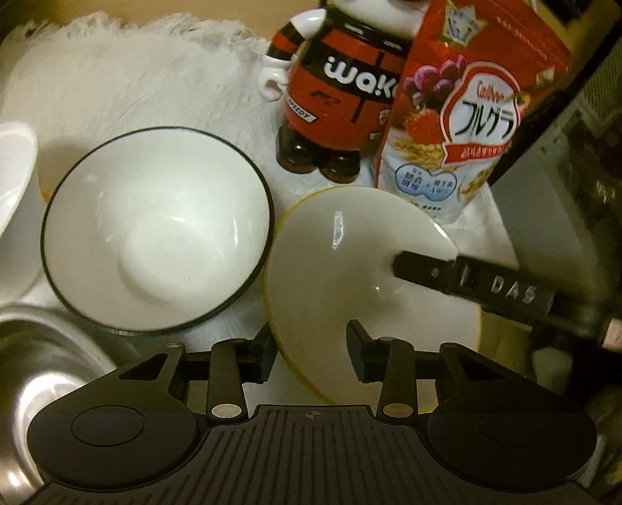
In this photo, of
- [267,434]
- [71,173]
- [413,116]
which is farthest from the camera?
[413,116]

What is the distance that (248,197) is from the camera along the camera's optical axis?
0.177m

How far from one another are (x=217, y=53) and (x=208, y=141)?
0.490 ft

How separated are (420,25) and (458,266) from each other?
0.494 feet

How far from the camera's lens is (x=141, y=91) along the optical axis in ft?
0.712

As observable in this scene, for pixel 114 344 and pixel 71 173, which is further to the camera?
pixel 114 344

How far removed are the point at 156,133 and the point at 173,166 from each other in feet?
0.091

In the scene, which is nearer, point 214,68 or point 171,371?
point 171,371

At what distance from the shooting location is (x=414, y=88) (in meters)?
0.167

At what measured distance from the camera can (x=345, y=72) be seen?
0.175m

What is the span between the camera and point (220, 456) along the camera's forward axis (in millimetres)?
46

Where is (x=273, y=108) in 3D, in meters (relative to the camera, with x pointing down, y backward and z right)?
(-0.155, -0.283, -0.041)

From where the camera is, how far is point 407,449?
47mm

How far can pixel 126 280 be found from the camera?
17.9cm

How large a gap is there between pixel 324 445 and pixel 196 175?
0.185 meters

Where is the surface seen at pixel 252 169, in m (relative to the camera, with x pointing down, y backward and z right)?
(-0.052, -0.171, -0.036)

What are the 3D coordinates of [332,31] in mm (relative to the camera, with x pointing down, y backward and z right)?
(-153, -157, 14)

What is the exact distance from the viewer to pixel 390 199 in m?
0.185

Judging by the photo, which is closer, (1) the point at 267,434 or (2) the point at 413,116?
(1) the point at 267,434

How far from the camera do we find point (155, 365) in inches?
3.05

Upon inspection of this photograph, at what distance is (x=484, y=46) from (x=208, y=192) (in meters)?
0.228

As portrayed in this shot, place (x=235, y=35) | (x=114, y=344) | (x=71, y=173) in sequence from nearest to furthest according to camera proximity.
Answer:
(x=71, y=173) → (x=114, y=344) → (x=235, y=35)

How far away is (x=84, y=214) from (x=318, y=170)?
217 millimetres
